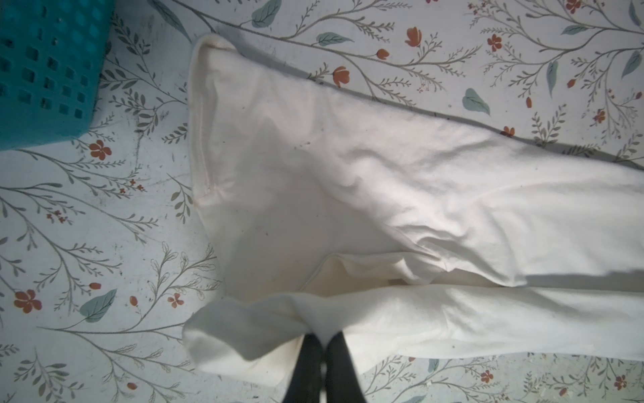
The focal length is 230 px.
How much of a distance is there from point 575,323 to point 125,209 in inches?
16.71

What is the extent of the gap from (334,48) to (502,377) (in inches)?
14.05

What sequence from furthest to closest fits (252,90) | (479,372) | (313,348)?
(479,372) → (252,90) → (313,348)

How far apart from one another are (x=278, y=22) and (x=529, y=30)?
235 mm

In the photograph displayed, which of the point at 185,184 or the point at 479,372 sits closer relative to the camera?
the point at 185,184

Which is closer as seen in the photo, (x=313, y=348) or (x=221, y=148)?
(x=313, y=348)

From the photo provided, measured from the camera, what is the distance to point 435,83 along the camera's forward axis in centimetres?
20.8

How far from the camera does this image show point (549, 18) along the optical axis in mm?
217

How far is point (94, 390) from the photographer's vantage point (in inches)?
7.56

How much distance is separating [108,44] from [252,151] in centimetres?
12.9

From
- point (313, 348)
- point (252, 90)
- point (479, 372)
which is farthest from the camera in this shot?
point (479, 372)

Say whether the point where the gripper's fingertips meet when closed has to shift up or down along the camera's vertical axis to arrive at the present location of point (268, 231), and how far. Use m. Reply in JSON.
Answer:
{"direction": "up", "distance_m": 0.027}

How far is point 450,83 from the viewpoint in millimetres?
209

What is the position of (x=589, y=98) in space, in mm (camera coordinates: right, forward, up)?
(272, 229, 98)

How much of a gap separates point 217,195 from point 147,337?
131 millimetres

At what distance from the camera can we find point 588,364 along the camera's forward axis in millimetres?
258

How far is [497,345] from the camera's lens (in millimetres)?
224

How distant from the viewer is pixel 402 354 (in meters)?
0.22

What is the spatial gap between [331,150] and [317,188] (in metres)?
0.03

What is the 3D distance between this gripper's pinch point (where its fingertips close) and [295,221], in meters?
0.11

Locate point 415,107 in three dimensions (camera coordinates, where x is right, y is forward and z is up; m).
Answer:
(0.085, 0.207, 0.080)

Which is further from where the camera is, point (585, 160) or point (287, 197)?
point (585, 160)

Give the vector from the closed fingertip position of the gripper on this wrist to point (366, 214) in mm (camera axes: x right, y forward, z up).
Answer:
(41, 111, 40)

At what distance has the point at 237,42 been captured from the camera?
0.602 ft

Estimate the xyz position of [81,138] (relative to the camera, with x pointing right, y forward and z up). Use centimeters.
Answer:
(-18.7, 17.5, 4.6)

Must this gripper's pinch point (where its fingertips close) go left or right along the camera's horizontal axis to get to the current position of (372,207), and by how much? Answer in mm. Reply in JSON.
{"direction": "right", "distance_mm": 46}

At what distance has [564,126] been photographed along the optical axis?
8.99 inches
